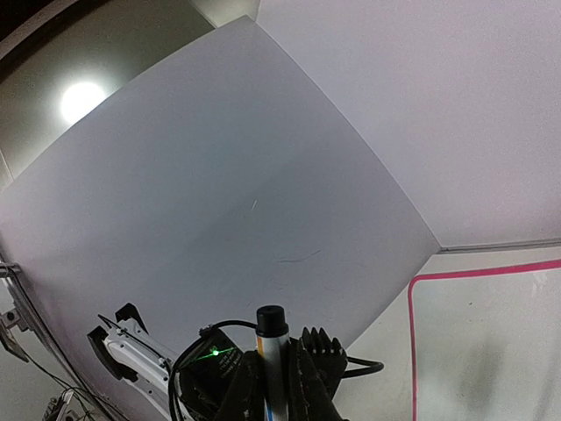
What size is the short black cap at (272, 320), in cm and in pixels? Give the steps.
Real span ≈ 1.0 cm
Edges: (272, 305), (272, 337)
Span in pixels = 337 - 305 = 32 px
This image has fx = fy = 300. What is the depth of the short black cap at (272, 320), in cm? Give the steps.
Depth = focal length * real span / span in pixels = 300 * 1.0 / 32 = 9.4 cm
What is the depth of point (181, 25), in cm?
128.6
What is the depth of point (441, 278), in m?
0.27
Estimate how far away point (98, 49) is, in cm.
119.9
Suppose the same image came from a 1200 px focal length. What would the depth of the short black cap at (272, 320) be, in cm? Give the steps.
Depth = focal length * real span / span in pixels = 1200 * 1.0 / 32 = 37.5 cm
